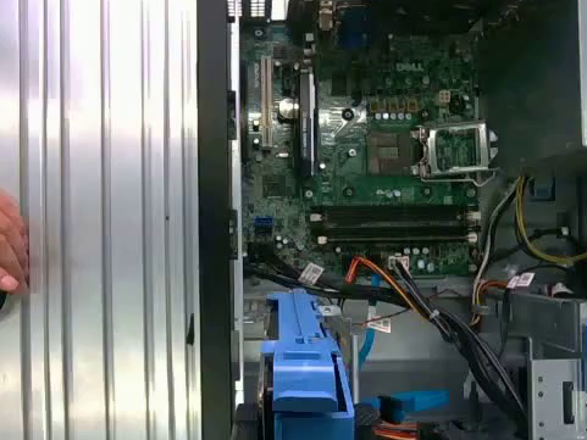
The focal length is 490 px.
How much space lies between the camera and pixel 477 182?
47.2 centimetres

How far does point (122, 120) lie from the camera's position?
47.0 centimetres

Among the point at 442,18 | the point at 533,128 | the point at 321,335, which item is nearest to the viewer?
the point at 321,335

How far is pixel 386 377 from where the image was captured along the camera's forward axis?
474 millimetres

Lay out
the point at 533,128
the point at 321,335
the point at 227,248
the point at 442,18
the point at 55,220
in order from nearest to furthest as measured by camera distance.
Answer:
the point at 321,335 < the point at 227,248 < the point at 533,128 < the point at 442,18 < the point at 55,220

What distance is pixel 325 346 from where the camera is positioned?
153 millimetres

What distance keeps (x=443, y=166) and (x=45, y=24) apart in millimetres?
411

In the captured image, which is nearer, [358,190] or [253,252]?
[253,252]

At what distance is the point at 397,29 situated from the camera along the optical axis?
1.510 ft

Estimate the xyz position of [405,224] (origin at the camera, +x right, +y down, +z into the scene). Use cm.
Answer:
(10.5, 0.5, 45.9)

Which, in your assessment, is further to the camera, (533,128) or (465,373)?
(465,373)

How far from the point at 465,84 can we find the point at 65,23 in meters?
0.395

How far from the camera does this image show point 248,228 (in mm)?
452

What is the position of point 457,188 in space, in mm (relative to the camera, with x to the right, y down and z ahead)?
(156, -30, 473)

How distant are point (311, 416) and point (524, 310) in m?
0.324

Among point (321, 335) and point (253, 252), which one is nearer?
point (321, 335)

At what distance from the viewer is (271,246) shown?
451 mm

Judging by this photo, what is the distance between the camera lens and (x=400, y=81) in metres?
0.475

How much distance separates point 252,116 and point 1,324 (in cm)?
31.4

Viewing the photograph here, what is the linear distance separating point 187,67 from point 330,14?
5.75 inches

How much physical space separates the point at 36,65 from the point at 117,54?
81mm

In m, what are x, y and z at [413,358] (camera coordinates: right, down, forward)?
(0.118, 0.137, 0.477)

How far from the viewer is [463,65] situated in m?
0.480
